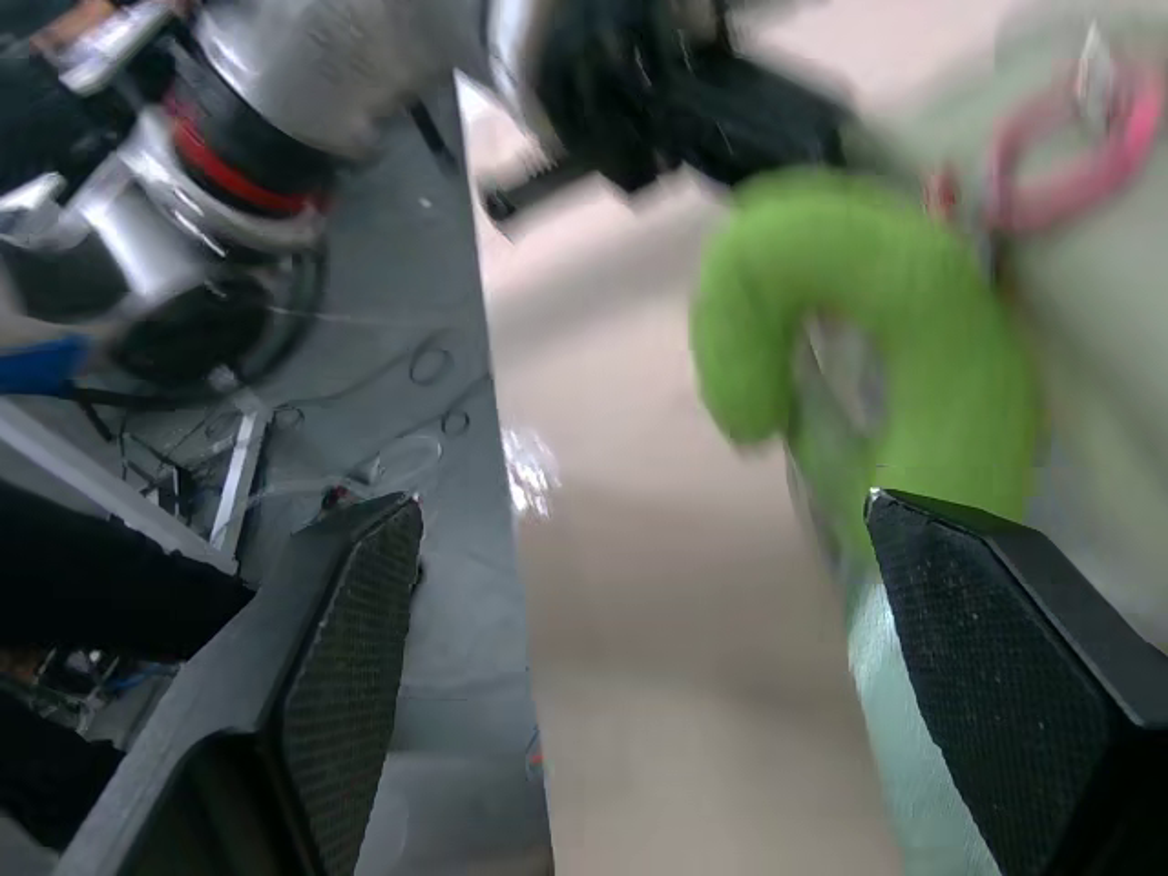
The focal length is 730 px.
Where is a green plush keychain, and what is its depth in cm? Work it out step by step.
Pixel: (816, 241)
Edges: (702, 388), (1010, 321)
Apparent size = √((1010 - 702)² + (388 - 321)²) = 315 px
True size ≈ 5.3 cm
Distance = focal length · true size / apparent size = 730 · 5.3 / 315 = 12.3 cm
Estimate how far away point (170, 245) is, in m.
0.26
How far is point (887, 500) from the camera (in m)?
0.10
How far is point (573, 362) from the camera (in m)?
0.36
